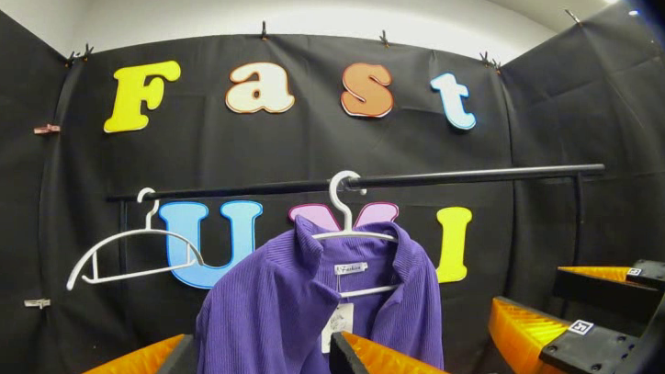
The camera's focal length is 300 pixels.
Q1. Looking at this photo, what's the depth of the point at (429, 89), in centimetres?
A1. Maybe 106.9 centimetres.

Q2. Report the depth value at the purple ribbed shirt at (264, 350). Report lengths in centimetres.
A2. 32.1 centimetres.

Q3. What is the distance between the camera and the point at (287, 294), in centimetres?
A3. It's 34.3 centimetres away.

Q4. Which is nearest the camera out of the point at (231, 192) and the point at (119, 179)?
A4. The point at (231, 192), I think.

